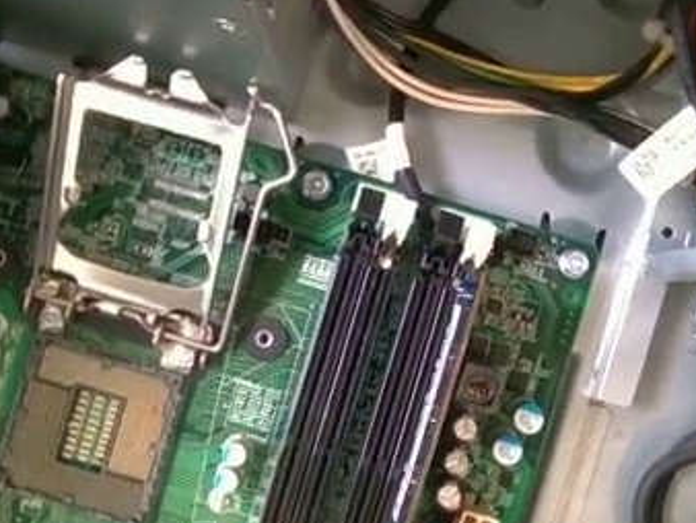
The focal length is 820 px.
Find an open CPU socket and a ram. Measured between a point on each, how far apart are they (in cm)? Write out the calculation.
Open CPU socket: at (101, 410), depth ≈ 21.7 cm
Ram: at (437, 394), depth ≈ 19.5 cm
Gap across the image ≈ 8.8 cm
Depth gap = 21.7 - 19.5 = 2.2 cm
Total distance = √(gap across the image² + depth gap²) = √(8.8² + 2.2²) = 9.1 cm
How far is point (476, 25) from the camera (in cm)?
22.7
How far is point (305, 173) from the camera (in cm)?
21.6
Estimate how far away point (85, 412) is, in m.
0.22
